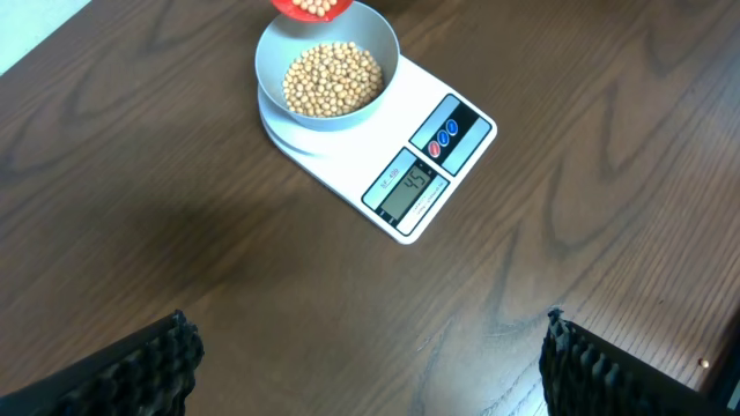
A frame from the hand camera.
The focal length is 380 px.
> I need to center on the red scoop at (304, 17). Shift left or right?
Left
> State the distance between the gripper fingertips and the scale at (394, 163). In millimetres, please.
263 mm
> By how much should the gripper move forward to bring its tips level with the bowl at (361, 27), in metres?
0.305 m
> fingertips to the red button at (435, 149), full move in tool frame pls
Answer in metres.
Right: 0.059 m, then down: 0.034 m, then forward: 0.271 m
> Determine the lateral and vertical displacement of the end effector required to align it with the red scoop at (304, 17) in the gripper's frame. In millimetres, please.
Left: 51 mm, then up: 77 mm
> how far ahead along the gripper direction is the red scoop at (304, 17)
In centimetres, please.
24.8 cm
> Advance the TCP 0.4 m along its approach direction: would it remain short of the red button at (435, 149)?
No
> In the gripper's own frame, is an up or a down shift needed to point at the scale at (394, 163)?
Down
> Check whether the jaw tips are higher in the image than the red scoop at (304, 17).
No
